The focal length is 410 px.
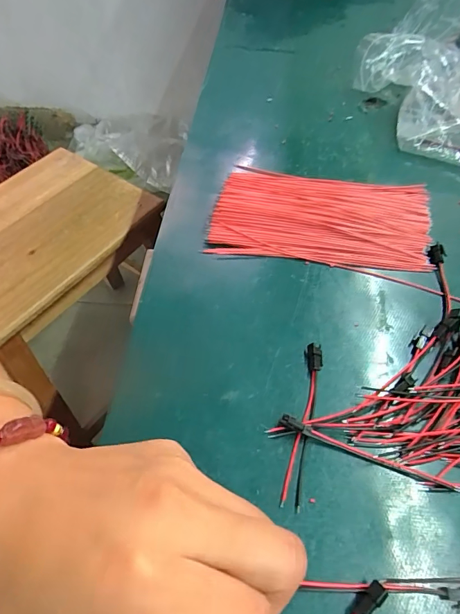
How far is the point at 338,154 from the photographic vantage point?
1.336 ft

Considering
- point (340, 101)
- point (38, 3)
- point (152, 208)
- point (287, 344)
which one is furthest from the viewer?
point (38, 3)

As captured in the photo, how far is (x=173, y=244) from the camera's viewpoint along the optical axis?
334mm

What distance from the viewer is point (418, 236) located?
1.081 feet

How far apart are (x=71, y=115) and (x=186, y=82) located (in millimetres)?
531

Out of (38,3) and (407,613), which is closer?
(407,613)

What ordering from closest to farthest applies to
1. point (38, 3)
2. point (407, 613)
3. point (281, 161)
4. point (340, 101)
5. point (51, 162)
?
point (407, 613) < point (281, 161) < point (340, 101) < point (51, 162) < point (38, 3)

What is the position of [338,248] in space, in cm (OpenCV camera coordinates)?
(8.7, -4.7, 33.0)

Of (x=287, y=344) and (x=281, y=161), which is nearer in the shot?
(x=287, y=344)

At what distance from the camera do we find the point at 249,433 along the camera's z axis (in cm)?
24.9

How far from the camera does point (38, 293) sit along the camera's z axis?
572 millimetres

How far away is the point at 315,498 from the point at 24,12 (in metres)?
1.495

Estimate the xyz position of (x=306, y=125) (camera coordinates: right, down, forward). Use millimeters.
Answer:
(78, -185, 422)

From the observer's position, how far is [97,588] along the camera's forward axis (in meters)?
0.119

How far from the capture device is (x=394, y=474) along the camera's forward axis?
238mm

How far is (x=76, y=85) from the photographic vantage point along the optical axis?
1.378 m

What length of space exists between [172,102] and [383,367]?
1.244 metres

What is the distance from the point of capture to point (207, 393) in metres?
0.262

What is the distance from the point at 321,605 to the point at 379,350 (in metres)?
0.154

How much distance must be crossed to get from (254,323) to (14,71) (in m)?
1.498

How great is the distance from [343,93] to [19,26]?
1.220 meters

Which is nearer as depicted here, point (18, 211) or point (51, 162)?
point (18, 211)

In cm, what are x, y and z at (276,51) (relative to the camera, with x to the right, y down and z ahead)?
(5.9, -32.8, 53.0)
